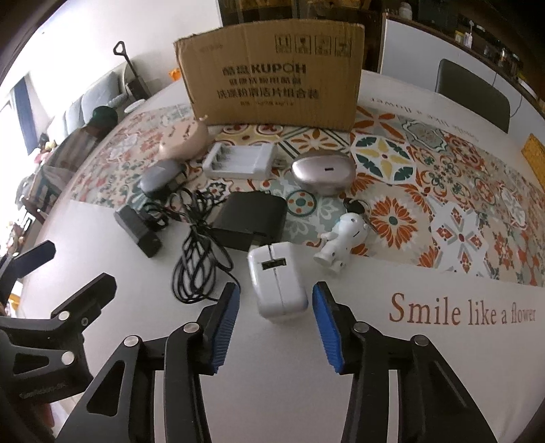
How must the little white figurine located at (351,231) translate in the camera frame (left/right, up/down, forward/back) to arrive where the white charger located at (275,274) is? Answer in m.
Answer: 0.056 m left, then 0.025 m down, then 0.032 m back.
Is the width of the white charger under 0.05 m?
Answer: Yes.
